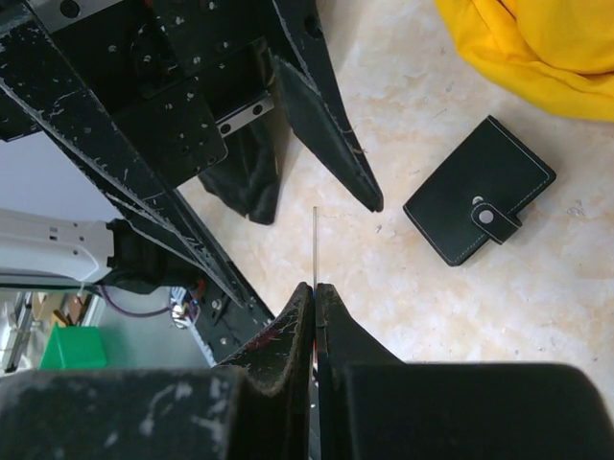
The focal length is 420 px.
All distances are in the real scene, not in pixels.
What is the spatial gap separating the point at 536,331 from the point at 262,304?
1.064 feet

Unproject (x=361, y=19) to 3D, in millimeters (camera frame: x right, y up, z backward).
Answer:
(60, 233, -455)

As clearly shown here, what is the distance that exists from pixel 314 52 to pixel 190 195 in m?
0.557

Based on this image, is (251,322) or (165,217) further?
(251,322)

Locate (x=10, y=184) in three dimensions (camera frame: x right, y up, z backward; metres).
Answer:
(-0.499, 0.077, -0.720)

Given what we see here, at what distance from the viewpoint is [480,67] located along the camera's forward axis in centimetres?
30.9

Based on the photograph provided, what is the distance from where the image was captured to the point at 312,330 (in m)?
0.102

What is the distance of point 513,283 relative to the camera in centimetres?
30.6

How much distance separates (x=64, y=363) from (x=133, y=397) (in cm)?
89.0

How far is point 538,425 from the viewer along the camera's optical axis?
0.030 m

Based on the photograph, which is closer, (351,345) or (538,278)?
(351,345)

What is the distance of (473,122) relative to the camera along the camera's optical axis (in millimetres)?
345

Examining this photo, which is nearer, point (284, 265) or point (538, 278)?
point (538, 278)

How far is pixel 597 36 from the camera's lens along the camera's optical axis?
0.758ft

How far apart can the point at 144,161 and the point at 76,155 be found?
22 mm

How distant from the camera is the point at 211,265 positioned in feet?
0.541

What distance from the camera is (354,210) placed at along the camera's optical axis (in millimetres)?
429

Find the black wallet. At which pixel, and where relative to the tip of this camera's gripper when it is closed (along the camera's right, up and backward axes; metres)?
(481, 191), offset (0.132, 0.052, -0.168)
